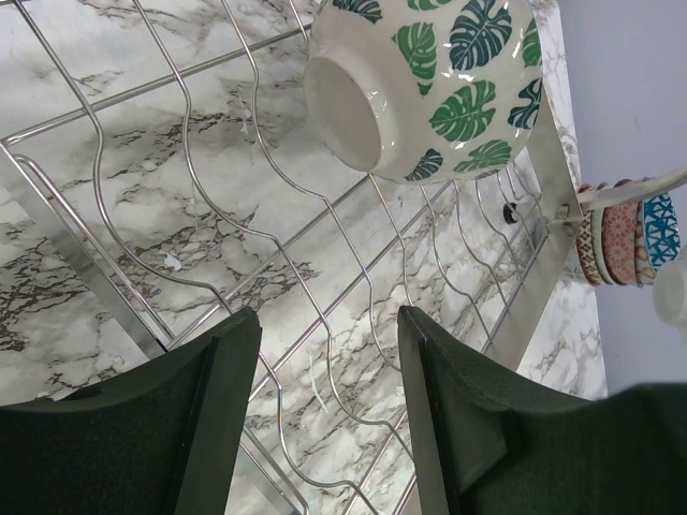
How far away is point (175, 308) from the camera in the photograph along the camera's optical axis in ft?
0.665

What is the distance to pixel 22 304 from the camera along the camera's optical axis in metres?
0.161

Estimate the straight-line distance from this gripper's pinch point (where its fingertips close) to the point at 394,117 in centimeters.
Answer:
8.0

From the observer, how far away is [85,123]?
18.0 cm

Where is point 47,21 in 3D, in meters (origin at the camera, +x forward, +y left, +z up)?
(0.173, 0.125, 0.100)

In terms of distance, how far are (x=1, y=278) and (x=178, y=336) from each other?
0.237 feet

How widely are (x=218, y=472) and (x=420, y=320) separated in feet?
0.222

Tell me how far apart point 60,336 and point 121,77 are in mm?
118

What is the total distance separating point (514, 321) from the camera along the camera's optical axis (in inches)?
12.80

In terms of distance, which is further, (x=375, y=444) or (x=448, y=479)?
(x=375, y=444)

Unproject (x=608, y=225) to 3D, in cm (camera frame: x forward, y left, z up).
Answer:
(41.7, -26.1, 3.7)

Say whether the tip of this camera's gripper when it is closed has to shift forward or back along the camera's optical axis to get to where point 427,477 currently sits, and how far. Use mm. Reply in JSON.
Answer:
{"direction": "back", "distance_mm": 49}

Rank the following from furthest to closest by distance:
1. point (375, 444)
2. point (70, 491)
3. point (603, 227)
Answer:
point (603, 227) → point (375, 444) → point (70, 491)

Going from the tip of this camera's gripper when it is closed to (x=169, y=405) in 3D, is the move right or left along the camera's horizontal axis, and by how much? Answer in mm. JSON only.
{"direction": "left", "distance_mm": 24}

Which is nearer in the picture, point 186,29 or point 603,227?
point 186,29

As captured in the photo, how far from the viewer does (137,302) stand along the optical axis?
0.191 metres

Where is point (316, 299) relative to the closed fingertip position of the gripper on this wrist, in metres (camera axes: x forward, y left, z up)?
(0.115, 0.012, -0.004)

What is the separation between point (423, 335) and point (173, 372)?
6.1 cm

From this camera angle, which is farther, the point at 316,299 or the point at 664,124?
the point at 664,124

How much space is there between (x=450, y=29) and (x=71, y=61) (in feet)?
0.517

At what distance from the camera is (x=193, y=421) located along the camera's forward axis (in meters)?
0.085

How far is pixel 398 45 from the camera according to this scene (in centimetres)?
14.9

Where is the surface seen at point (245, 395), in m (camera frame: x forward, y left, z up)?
(0.129, 0.031, -0.040)

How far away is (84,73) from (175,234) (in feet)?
0.258

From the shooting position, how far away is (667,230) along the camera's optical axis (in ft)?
1.517

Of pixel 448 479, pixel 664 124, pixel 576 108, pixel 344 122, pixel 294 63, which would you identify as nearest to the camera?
pixel 448 479

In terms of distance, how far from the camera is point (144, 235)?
0.639 feet
